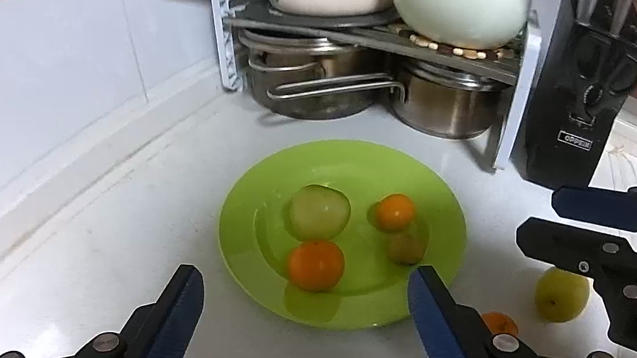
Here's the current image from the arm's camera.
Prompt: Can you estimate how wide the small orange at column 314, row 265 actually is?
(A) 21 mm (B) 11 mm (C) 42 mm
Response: (C) 42 mm

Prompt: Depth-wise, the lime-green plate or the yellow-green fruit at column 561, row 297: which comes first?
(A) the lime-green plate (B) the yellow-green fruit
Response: (B) the yellow-green fruit

